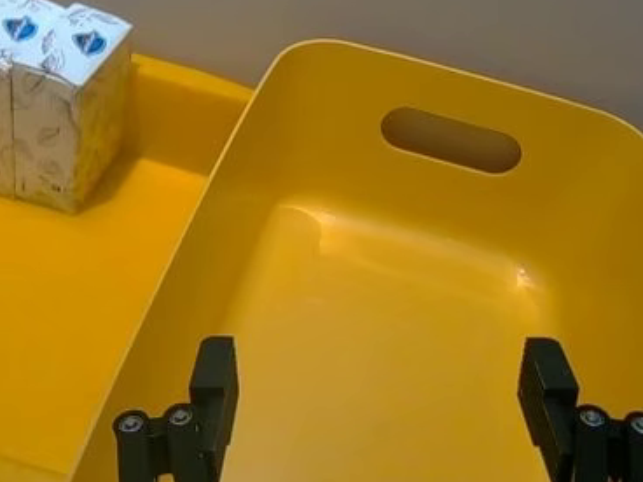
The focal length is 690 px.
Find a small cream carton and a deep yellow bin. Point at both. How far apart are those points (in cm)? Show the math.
Small cream carton: pixel (74, 72), depth ~ 32.8 cm
Deep yellow bin: pixel (380, 278), depth ~ 41.0 cm
Offset across the image ~ 18.4 cm
Depth offset = 41.0 - 32.8 = 8.2 cm
Distance = sqrt(offset across the image**2 + depth offset**2) = sqrt(18.4**2 + 8.2**2) = 20.1 cm
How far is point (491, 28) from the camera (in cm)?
34.7
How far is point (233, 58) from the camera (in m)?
0.396
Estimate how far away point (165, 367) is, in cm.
26.1
